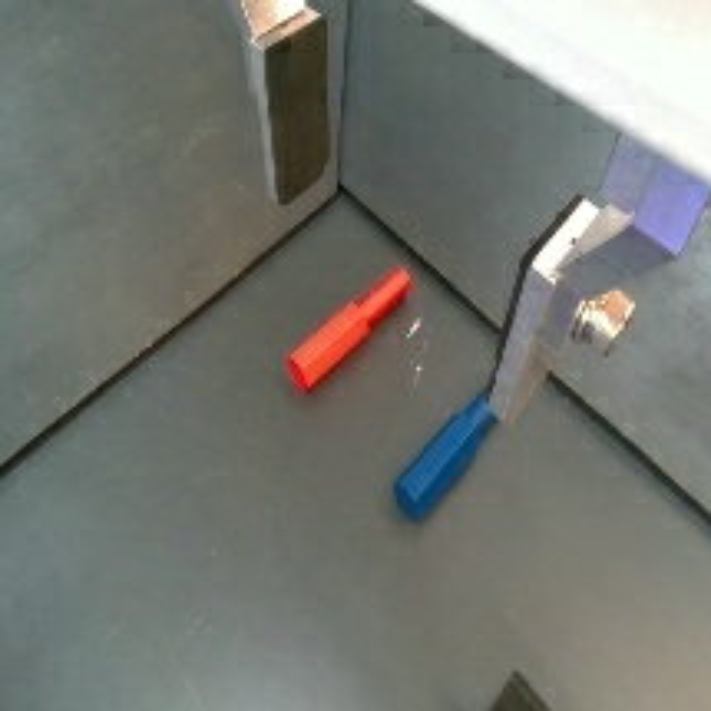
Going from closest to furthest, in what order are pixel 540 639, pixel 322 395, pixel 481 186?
pixel 540 639, pixel 322 395, pixel 481 186

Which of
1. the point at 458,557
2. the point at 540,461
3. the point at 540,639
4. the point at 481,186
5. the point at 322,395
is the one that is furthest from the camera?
the point at 481,186

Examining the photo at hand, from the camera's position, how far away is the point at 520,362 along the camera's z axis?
0.396 feet

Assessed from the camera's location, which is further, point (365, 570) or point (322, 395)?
point (322, 395)

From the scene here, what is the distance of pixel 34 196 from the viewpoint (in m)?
0.322

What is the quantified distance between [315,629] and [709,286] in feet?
0.892

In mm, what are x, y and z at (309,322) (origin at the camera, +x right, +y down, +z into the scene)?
(-34, -18, 379)

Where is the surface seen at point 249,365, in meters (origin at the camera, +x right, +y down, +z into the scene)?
(-0.073, 0.005, 0.362)

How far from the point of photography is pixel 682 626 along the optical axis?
275mm

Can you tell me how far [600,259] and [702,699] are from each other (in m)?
0.252

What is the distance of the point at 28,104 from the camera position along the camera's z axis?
31.9 centimetres

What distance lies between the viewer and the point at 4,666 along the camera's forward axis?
26.9cm

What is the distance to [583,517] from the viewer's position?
306 millimetres

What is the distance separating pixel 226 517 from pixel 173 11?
26.1cm

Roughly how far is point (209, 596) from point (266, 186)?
0.757 feet

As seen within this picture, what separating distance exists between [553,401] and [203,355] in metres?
0.242

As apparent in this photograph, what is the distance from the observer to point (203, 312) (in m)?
0.384

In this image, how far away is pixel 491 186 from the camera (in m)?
0.372

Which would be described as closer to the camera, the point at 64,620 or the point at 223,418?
the point at 64,620

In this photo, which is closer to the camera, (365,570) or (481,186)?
(365,570)

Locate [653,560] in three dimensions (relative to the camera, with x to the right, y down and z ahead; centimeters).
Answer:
(17.2, 8.9, 29.3)

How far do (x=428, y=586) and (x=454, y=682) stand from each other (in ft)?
0.130

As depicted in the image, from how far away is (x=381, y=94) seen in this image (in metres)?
0.421
